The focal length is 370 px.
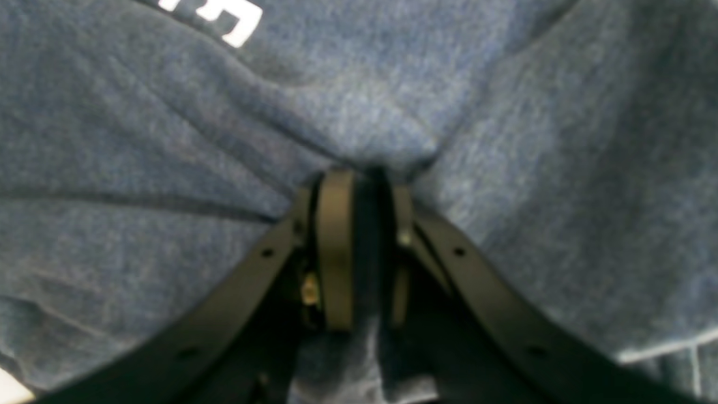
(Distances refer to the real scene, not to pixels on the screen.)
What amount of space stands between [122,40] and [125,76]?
0.47 inches

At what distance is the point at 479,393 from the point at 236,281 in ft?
0.16

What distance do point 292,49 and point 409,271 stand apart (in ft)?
0.25

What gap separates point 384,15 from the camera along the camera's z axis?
111 mm

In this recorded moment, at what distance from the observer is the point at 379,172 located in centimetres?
10.8

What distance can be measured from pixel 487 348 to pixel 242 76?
0.321 feet

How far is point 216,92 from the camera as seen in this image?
0.373 ft

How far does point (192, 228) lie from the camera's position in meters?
0.11

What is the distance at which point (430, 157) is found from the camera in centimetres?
10.7

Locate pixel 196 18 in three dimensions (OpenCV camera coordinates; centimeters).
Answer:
(-5.1, -5.8, 12.0)

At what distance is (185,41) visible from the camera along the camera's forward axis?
0.12 meters

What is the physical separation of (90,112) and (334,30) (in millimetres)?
81

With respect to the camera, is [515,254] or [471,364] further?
[515,254]

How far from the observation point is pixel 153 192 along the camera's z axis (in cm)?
11.5

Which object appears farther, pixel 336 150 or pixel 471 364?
pixel 336 150

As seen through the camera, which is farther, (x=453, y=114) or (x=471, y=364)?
(x=453, y=114)

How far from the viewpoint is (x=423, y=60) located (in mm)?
110

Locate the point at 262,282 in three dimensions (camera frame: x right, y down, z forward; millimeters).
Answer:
(-19, 16, 73)

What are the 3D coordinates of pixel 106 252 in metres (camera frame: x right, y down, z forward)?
(-0.075, 0.015, 0.111)

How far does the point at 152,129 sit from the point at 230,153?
1.04 inches

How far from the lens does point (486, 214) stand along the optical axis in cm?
10.2
